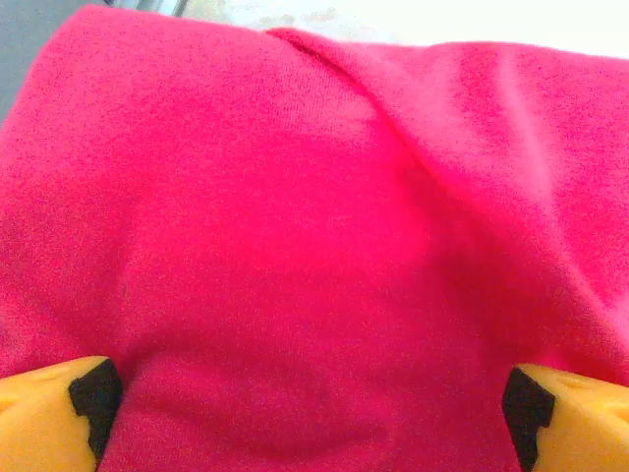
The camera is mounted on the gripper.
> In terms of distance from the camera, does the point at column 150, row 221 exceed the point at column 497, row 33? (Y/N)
N
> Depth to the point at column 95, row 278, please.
I'd estimate 9.9 centimeters.
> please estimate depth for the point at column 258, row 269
Somewhere near 10.0 centimeters.
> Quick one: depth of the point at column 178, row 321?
I'd say 9.6 centimeters.
